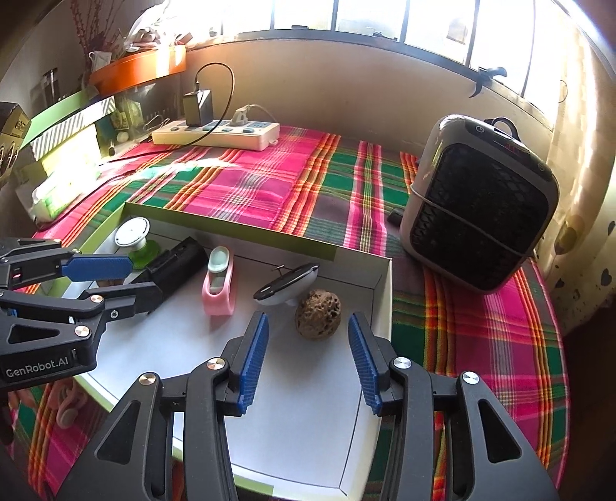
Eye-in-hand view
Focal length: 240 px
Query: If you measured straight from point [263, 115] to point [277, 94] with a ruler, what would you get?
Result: Approximately 58 mm.
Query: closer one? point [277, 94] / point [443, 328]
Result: Point [443, 328].
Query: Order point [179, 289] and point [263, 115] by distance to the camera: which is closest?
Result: Point [179, 289].
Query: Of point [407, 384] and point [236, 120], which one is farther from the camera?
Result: Point [236, 120].
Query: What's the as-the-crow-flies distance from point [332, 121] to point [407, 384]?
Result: Approximately 506 mm.
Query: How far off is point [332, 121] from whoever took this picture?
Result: Approximately 444 mm.
